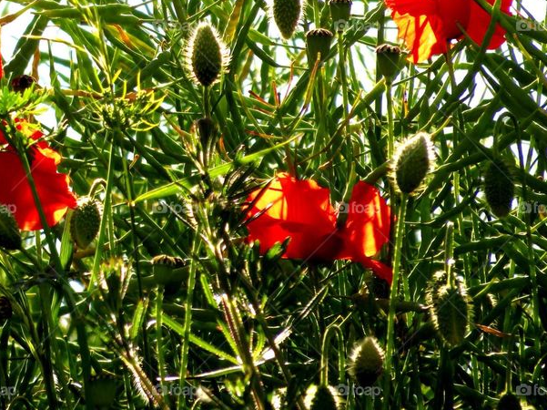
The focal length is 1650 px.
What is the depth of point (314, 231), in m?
0.446
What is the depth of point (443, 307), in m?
0.433
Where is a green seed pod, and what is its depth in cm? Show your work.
Location: (449, 308)
Opposite edges: (440, 271), (456, 345)
Apparent size = sqrt((456 - 440)^2 + (345 - 271)^2) = 76 px
Real size: about 2.0 cm
Depth = focal length * real size / apparent size = 1650 * 2.0 / 76 = 43.4 cm
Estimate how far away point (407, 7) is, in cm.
50.2
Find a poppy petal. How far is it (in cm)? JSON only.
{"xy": [414, 15], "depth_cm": 50.4}
